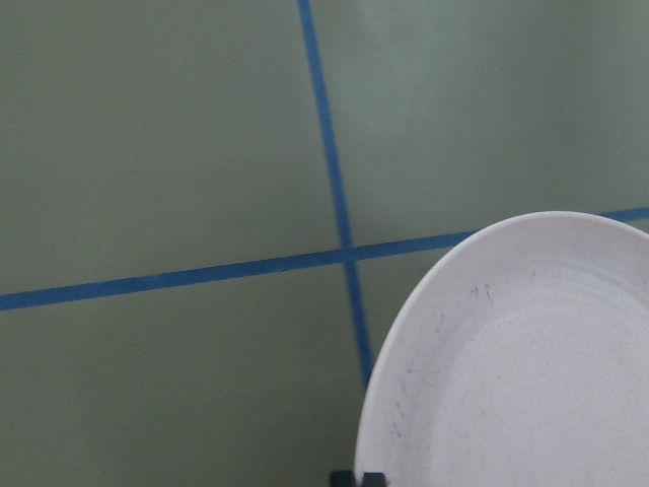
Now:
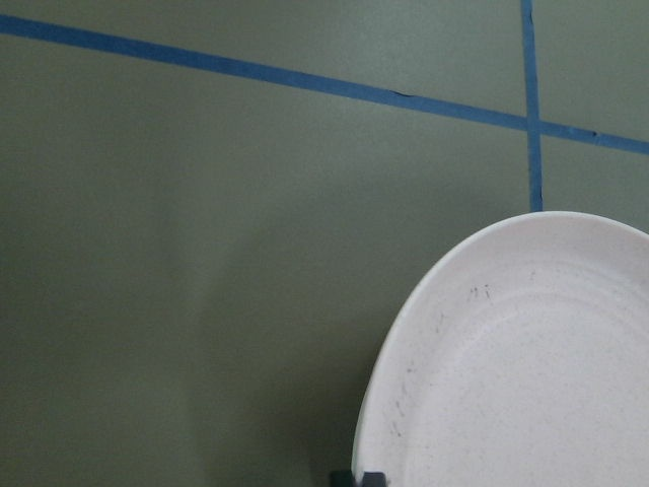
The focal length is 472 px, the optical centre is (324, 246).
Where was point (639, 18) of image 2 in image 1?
out of view
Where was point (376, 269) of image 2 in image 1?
out of view
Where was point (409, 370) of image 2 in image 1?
moved
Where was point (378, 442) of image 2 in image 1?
moved
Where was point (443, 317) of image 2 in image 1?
moved
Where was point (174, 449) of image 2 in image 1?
out of view
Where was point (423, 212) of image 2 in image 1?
out of view
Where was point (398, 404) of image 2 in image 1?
moved
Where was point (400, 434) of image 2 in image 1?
moved
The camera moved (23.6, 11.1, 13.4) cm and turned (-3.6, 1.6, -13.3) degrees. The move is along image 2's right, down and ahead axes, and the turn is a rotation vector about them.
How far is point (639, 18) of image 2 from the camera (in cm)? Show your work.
Match in image 1: out of view, so can't triangulate
Depth ≈ 36.3 cm
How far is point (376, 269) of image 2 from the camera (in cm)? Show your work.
Match in image 1: out of view, so can't triangulate
Depth ≈ 27.0 cm
